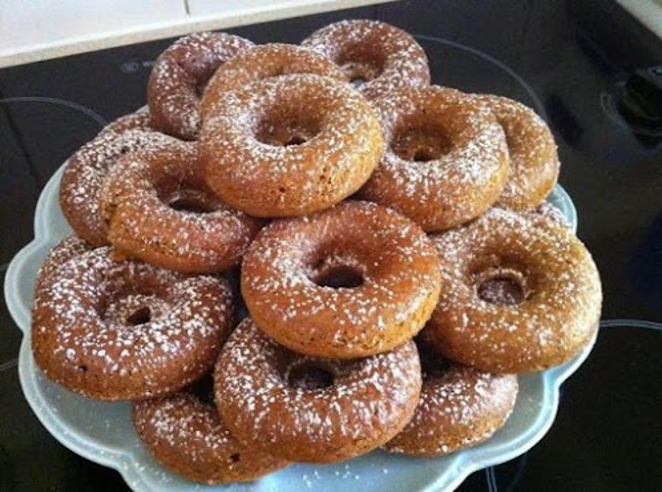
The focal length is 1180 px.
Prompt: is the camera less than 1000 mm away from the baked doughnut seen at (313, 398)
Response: yes

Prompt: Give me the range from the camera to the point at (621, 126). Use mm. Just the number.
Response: 691

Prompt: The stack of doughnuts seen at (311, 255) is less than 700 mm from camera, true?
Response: yes

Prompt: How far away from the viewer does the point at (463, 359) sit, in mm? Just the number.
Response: 490

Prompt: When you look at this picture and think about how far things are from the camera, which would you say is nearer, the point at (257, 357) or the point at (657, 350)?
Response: point at (257, 357)

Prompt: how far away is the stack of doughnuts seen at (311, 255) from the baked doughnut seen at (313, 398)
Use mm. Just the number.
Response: 64

